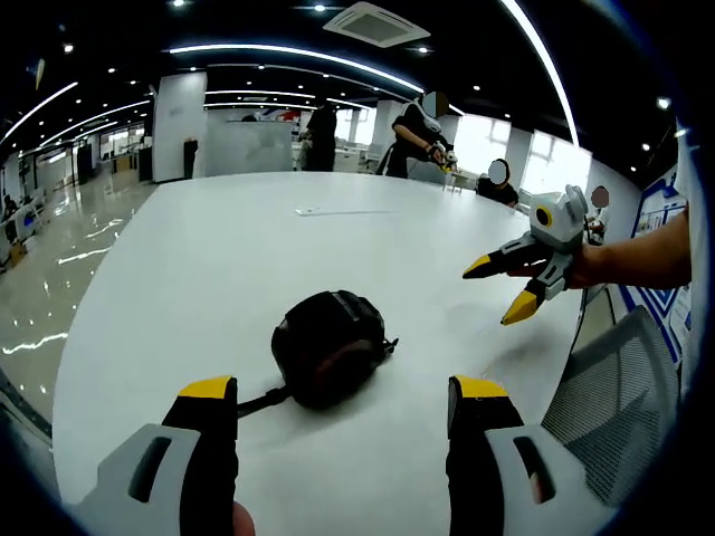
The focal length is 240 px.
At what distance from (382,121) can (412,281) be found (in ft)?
20.501

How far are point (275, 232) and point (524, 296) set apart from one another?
42.0cm

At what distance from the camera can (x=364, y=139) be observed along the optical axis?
572.1cm

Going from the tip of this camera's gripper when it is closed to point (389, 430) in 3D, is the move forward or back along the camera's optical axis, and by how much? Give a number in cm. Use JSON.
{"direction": "forward", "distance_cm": 4.3}

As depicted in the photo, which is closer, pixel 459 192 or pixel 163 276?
pixel 163 276

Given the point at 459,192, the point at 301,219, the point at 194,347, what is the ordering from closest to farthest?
the point at 194,347 < the point at 301,219 < the point at 459,192

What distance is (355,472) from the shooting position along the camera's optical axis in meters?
0.124

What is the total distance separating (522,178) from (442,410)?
5.924 meters

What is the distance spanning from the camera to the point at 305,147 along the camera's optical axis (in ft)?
8.042

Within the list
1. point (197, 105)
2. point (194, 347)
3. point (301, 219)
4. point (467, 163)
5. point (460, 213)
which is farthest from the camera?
point (467, 163)

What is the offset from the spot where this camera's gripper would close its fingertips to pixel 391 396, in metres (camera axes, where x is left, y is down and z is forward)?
(-0.031, 0.053, 0.072)

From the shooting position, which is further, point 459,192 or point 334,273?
point 459,192

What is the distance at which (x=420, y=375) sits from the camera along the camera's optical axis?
8.29 inches

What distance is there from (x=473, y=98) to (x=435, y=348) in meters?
5.970

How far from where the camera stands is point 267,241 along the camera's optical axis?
1.303ft

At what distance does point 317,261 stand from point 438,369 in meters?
0.234

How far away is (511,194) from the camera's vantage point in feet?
5.456

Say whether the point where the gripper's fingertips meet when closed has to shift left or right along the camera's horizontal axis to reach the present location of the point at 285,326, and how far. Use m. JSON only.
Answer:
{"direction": "left", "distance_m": 0.050}

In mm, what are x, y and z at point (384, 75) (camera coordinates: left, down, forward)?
(-629, -3889, 3448)

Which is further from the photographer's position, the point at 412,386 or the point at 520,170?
the point at 520,170

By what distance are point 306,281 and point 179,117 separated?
14.844ft

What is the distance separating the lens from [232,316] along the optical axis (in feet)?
0.774

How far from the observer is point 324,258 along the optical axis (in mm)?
378

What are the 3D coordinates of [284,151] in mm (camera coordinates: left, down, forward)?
(341, -598, 1030)

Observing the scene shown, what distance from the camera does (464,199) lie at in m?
1.259

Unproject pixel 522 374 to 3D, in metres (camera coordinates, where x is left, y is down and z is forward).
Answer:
(-0.208, 0.126, 0.214)

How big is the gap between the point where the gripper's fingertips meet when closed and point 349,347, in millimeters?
35
